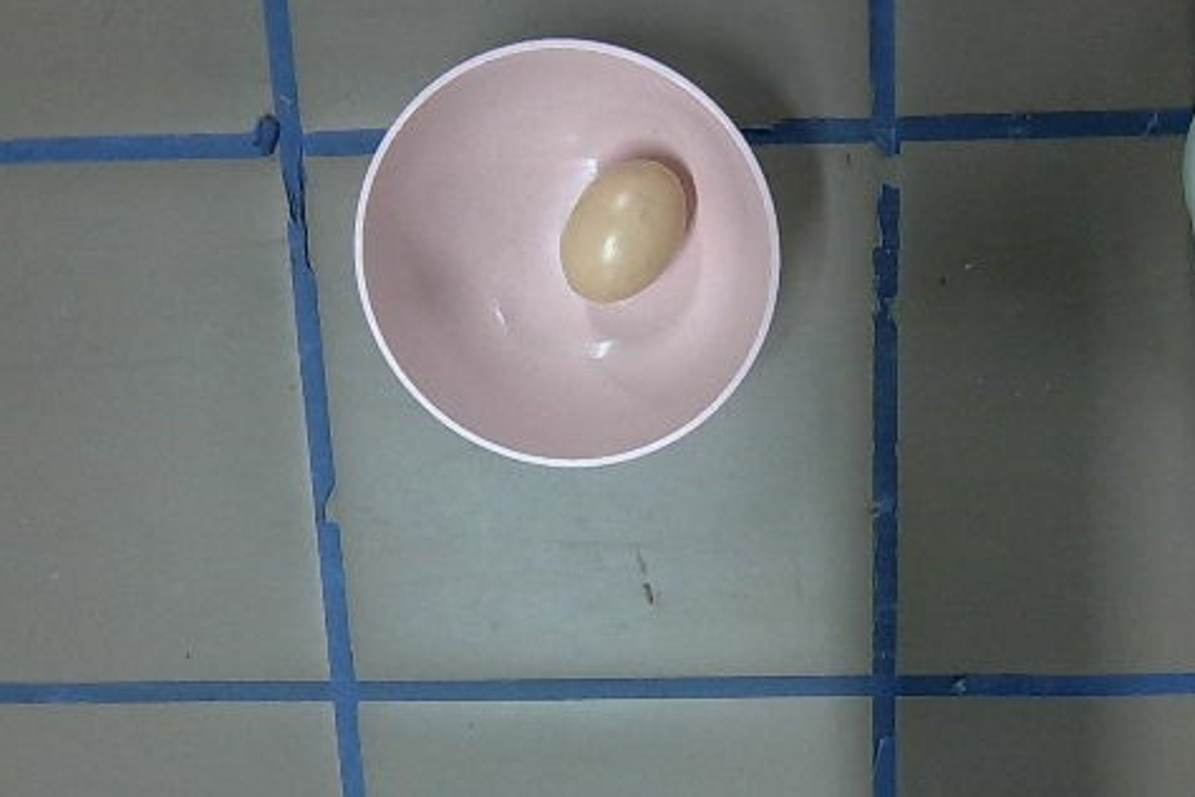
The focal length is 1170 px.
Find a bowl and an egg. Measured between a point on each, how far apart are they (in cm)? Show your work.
Bowl: at (548, 377), depth ~ 46.3 cm
Egg: at (631, 215), depth ~ 43.4 cm
Offset across the image ~ 6.9 cm
Depth offset = 46.3 - 43.4 = 2.9 cm
Straight-line distance = sqrt(offset across the image**2 + depth offset**2) = sqrt(6.9**2 + 2.9**2) = 7.5 cm
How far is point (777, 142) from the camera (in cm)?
46.1
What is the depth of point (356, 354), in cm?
48.4
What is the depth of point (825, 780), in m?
0.520
